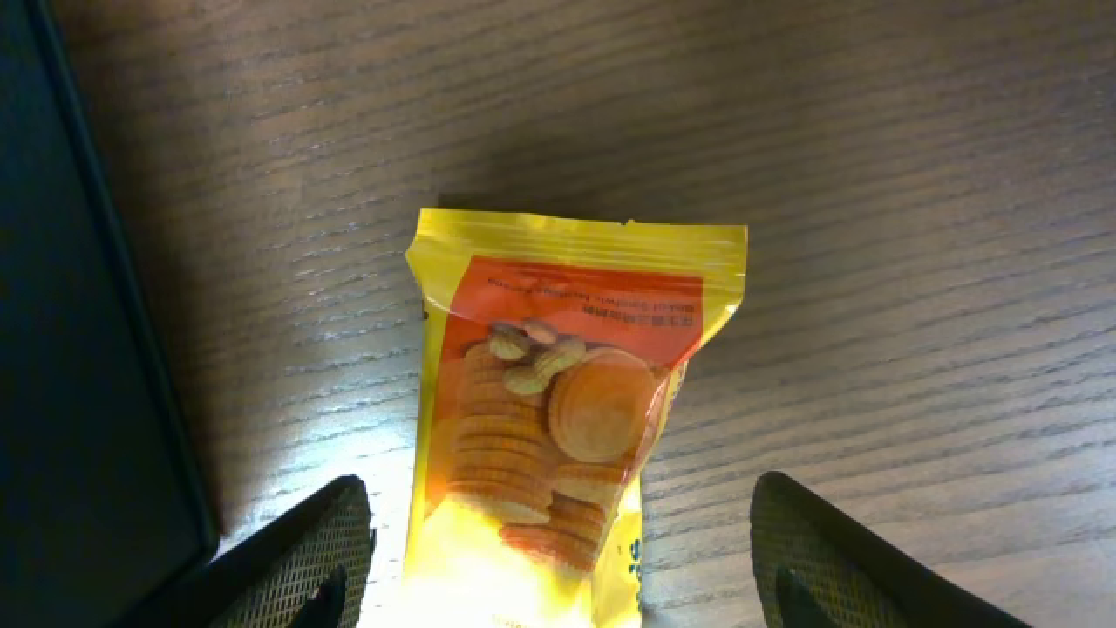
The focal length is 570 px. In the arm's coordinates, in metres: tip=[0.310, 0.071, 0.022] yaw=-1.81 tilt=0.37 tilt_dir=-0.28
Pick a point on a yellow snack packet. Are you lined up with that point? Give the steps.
Yellow snack packet: at (576, 306)
Going straight down, the gripper lands at: (551, 519)
Gap right in the picture ~ 0.004 m
Gap up in the picture ~ 0.036 m
Picture right, in the arm's axes = (cos(yaw), sin(yaw)) = (cos(-1.81), sin(-1.81)) = (-0.237, -0.972)
Picture up, in the arm's axes = (-sin(yaw), cos(yaw)) = (0.972, -0.237)
Move = gap right * picture right + gap up * picture up = 0.004 * (-0.237, -0.972) + 0.036 * (0.972, -0.237) = (0.034, -0.012) m
Target = tip + move = (0.310, 0.071) + (0.034, -0.012) = (0.344, 0.059) m
Distance to move = sqrt(0.034**2 + (-0.012)**2) = 0.036 m
Lined up (within 0.02 m)? 0.036 >= 0.02, so no
